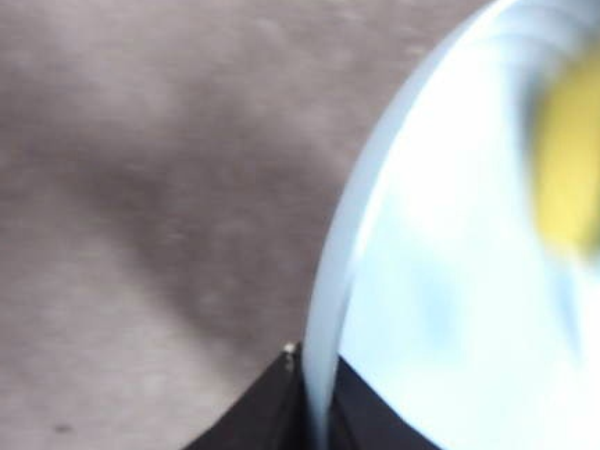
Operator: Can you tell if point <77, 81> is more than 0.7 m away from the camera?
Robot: No
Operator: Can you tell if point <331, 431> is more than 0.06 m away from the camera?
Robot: Yes
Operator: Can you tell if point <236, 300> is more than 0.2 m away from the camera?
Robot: Yes
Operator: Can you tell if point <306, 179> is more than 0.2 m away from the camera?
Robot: Yes
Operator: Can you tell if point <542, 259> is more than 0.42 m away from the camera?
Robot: No
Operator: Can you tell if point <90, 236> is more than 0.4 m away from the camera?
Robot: No
